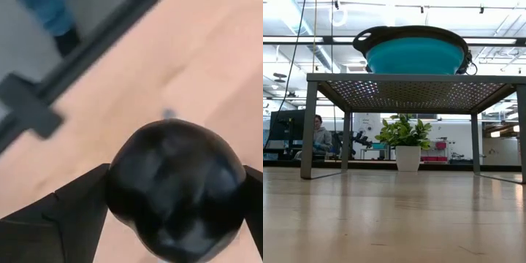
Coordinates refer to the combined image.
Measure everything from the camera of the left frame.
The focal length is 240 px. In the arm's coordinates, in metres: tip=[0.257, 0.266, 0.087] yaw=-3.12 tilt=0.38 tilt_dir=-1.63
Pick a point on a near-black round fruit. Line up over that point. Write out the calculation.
Near-black round fruit: pixel (175, 187)
Where the gripper would land: (178, 173)
Offset right in the image ≈ -0.005 m
Offset up in the image ≈ 0.000 m
Image right, in the arm's axes = (cos(yaw), sin(yaw)) = (cos(-3.12), sin(-3.12)) = (-1.000, -0.022)
Image up, in the arm's axes = (-sin(yaw), cos(yaw)) = (0.022, -1.000)
Move = offset right × image right + offset up × image up = -0.005 × (-1.000, -0.022) + 0.000 × (0.022, -1.000) = (0.005, 0.000) m
New position = tip + move = (0.257, 0.266) + (0.005, 0.000) = (0.262, 0.266) m
Length of the move = √(0.005² + 0.000²) = 0.005 m
Already lined up (within 0.02 m)? 0.005 < 0.02, so yes
